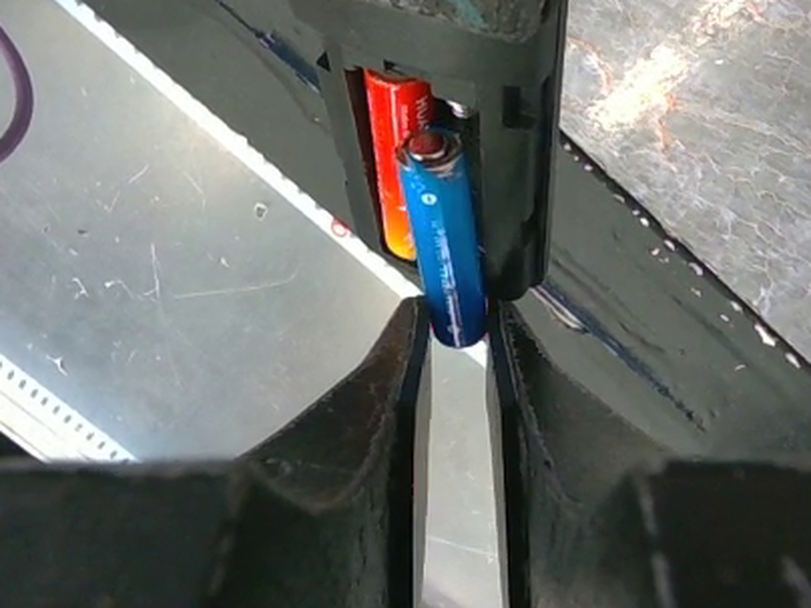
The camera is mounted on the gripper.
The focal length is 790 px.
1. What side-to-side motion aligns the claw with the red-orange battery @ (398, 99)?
left by 0.8 cm
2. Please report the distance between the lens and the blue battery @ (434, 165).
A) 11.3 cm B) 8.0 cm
A
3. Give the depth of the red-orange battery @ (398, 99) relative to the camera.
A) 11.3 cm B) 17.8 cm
A
